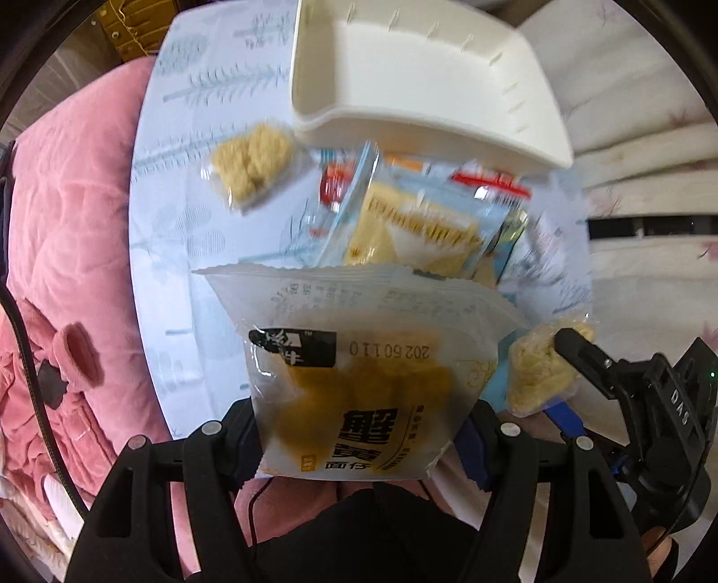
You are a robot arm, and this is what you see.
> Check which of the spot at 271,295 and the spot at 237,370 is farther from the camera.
The spot at 237,370
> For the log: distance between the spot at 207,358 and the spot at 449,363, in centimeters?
About 23.9 centimetres
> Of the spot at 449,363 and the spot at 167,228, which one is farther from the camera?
The spot at 167,228
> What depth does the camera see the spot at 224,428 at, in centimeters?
About 7.3 centimetres
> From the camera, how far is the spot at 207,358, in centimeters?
About 23.8 centimetres
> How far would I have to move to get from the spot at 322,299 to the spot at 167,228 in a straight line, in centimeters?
About 23.8 centimetres
